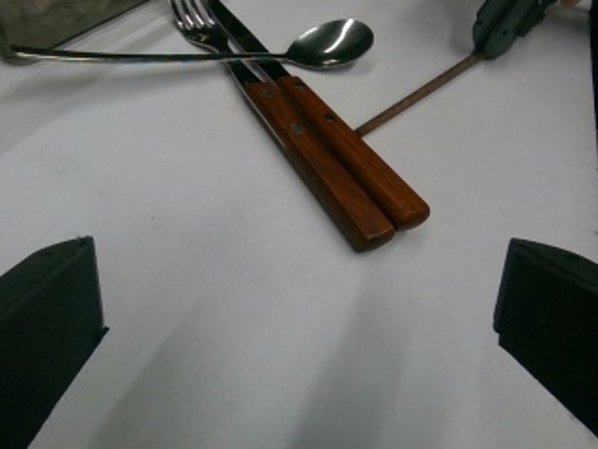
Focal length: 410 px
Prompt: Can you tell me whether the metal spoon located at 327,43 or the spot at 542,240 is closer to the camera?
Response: The spot at 542,240, by the look of it.

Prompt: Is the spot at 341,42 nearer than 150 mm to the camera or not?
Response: Nope.

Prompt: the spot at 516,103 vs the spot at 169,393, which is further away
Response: The more distant is the spot at 516,103.

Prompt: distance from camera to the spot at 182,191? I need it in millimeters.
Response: Looks like 154 mm.

